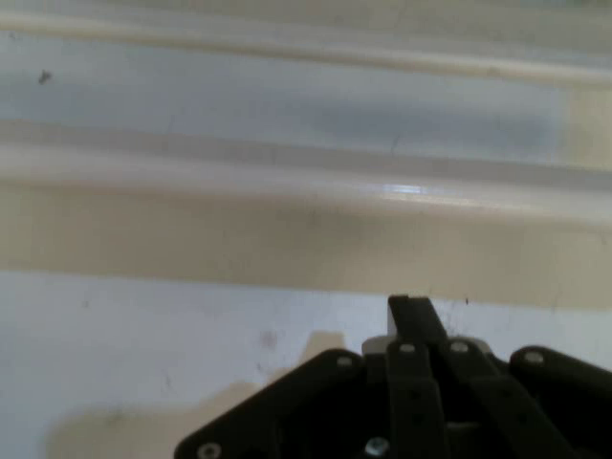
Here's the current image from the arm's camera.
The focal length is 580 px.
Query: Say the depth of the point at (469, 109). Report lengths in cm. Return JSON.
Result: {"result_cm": 32.0}
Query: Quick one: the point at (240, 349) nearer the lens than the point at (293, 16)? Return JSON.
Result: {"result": true}
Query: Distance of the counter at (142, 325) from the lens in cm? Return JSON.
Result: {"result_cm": 27.7}
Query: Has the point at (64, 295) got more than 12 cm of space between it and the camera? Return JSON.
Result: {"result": true}
